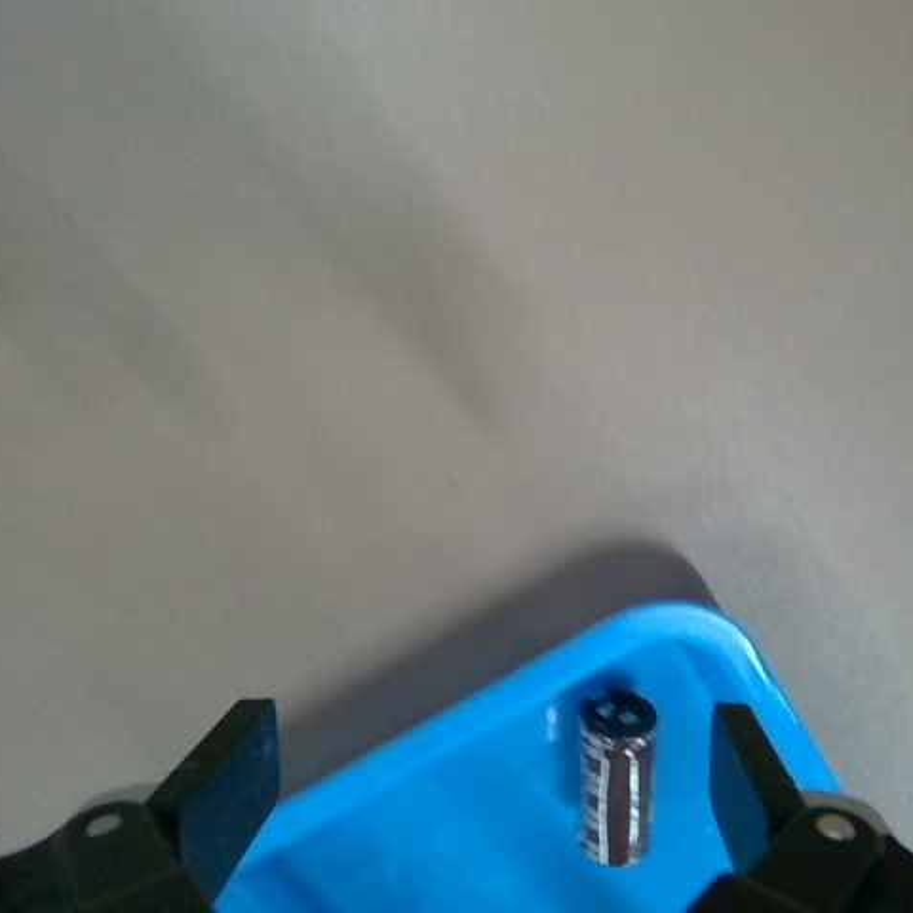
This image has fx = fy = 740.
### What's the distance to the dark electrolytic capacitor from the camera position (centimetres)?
The depth of the dark electrolytic capacitor is 27.3 centimetres.

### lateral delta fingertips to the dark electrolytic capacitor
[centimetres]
The lateral offset of the dark electrolytic capacitor from the gripper fingertips is 3.9 centimetres right.

